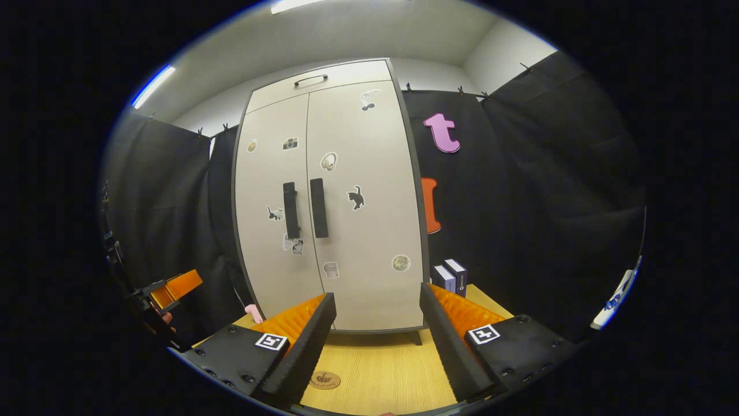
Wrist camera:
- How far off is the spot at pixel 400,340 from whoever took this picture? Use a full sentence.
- The depth of the spot at pixel 400,340 is 22.0 inches.
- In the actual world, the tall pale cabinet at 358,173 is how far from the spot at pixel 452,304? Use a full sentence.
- Measured in 3D, the distance from the tall pale cabinet at 358,173 to the spot at pixel 452,304 is 14.2 inches.
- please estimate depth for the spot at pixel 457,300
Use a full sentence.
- The spot at pixel 457,300 has a depth from the camera of 4.1 inches.
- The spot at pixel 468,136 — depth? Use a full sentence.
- The spot at pixel 468,136 lies at roughly 35.2 inches from the camera.
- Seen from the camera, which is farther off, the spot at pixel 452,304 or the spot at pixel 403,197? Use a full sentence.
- From the camera's viewpoint, the farther of the spot at pixel 452,304 and the spot at pixel 403,197 is the spot at pixel 403,197.
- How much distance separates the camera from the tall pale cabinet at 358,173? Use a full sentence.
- From where the picture was taken, the tall pale cabinet at 358,173 is about 16.0 inches away.
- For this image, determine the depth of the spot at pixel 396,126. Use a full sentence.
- From where the picture was taken, the spot at pixel 396,126 is about 15.9 inches away.
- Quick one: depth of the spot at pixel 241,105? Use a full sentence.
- The picture puts the spot at pixel 241,105 at a depth of 34.8 inches.
